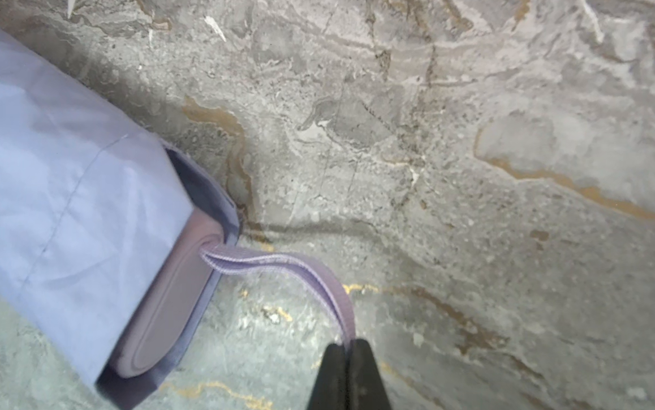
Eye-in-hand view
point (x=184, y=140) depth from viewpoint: 0.153 m
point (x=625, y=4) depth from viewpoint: 0.095 m
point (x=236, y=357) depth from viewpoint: 0.147 m
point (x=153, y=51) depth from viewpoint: 0.158 m
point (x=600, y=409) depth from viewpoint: 0.104 m
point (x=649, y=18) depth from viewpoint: 0.093 m
